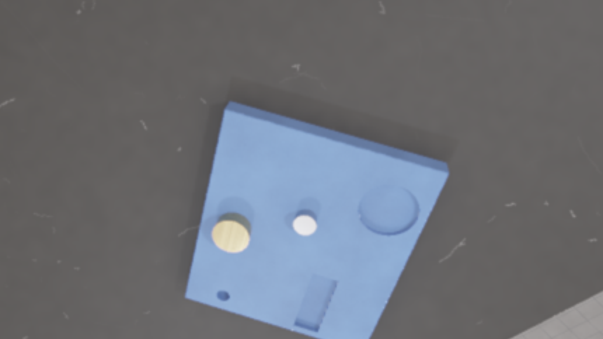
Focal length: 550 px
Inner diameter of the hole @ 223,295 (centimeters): 1
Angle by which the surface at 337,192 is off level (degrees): 0
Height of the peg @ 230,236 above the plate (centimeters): 1
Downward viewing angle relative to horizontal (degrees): 62
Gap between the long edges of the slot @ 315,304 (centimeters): 2
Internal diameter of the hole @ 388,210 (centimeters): 4
